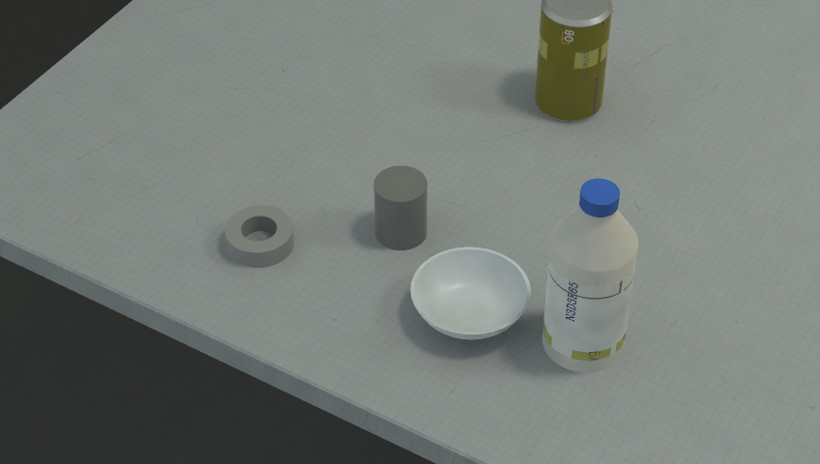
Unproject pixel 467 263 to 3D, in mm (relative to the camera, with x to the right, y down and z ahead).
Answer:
(50, 27, 1347)

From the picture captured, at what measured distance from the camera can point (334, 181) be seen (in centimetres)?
144.9

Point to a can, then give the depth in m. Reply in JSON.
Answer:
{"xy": [571, 57], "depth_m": 1.448}

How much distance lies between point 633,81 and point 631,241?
0.380 meters

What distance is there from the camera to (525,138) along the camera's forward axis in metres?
1.490

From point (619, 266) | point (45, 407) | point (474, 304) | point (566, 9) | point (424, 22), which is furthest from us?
point (45, 407)

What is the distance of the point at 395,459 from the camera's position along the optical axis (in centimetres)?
230.0

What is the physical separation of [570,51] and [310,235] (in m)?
0.296

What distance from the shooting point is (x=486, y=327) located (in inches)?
51.68

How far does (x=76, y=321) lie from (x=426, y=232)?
1241 mm

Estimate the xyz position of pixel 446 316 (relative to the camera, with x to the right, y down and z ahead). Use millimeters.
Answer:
(31, 72, 1321)

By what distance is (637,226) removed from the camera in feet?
4.607

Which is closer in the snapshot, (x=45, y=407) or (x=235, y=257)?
(x=235, y=257)

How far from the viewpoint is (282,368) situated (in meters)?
1.287

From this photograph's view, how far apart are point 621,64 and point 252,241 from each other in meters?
0.445

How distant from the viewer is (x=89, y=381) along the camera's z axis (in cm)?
241.0

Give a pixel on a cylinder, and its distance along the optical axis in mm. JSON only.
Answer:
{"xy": [400, 208], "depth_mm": 1347}

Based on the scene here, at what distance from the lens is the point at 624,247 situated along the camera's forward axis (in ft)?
3.940

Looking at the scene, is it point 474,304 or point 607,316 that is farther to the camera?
point 474,304
